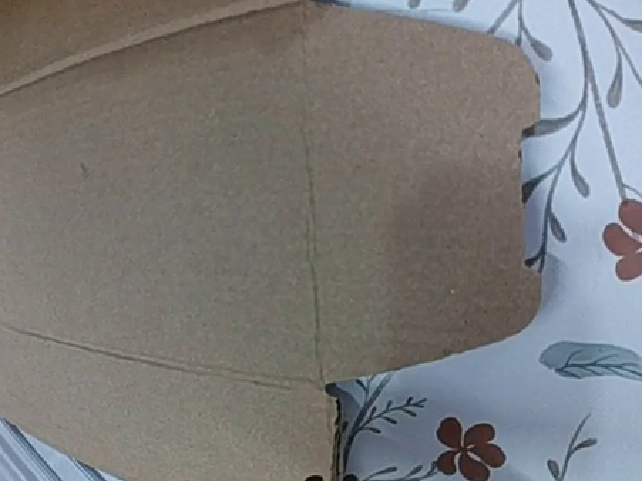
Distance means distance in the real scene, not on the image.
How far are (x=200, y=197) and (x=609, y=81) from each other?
0.319 feet

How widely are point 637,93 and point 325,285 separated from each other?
0.262 feet

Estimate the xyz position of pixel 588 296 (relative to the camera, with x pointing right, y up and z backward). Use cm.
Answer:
(5.7, -1.2, -9.2)

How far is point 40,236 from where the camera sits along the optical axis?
0.144 meters

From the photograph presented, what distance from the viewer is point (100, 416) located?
147mm

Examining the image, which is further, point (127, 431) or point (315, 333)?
point (127, 431)

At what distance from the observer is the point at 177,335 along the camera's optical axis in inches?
4.99

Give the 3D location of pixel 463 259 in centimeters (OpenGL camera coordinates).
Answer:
(2.9, -0.4, -9.7)

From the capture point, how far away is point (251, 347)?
0.118 m

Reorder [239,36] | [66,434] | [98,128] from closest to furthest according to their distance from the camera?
[239,36] → [98,128] → [66,434]

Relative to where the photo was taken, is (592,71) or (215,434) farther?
(215,434)

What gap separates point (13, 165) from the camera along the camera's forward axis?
0.480 ft

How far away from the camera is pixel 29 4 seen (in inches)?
5.22

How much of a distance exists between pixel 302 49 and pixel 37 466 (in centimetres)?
21.0

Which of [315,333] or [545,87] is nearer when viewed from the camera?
[545,87]

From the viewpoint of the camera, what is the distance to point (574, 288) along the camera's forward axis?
93mm

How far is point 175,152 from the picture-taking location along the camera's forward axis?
11.8 centimetres

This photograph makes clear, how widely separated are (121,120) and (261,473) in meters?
0.106

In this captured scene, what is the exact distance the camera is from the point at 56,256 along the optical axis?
0.142 m

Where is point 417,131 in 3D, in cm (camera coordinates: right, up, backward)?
(2.0, 2.2, -9.6)

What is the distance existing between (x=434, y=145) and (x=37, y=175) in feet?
0.412

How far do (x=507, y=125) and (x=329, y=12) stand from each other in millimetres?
45

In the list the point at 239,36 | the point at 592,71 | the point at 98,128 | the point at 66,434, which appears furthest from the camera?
the point at 66,434
